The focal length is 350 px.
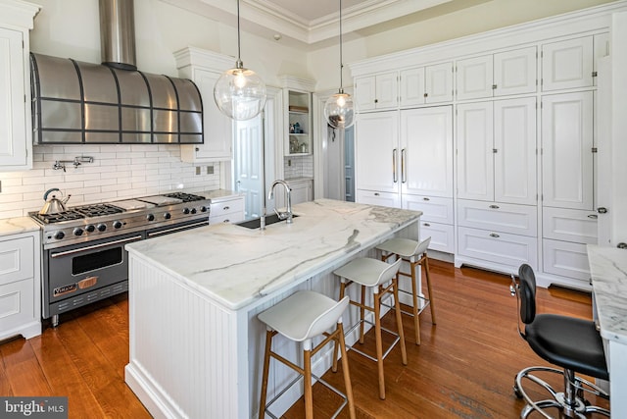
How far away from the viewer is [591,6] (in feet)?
11.7

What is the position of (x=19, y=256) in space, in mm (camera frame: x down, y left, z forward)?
(361, 2259, 2668)

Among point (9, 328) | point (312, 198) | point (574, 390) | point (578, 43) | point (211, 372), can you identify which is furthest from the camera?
point (312, 198)

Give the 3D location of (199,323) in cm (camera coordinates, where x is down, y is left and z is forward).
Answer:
(51, 52, 157)

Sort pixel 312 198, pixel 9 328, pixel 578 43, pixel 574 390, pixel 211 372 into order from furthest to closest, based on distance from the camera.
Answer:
pixel 312 198 > pixel 578 43 > pixel 9 328 > pixel 574 390 > pixel 211 372

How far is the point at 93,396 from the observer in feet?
6.90

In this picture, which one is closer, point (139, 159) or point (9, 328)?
point (9, 328)

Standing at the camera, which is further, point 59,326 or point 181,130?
point 181,130

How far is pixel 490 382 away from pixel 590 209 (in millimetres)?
2278

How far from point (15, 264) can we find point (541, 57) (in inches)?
201

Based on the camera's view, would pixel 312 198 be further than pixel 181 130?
Yes

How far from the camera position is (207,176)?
4672 millimetres

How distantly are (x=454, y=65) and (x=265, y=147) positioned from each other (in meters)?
3.00

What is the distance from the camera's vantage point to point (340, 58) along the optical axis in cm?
514

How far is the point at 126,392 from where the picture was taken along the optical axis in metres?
2.14

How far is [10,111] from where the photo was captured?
2750 millimetres

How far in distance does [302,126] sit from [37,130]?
3933 millimetres

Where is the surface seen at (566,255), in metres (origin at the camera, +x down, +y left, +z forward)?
(0.48, -2.62, 3.60)

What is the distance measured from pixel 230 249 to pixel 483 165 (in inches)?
130

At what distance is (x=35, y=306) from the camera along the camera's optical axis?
110 inches

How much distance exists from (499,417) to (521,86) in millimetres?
3287

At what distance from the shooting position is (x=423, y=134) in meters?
4.49

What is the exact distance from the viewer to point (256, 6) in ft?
14.7
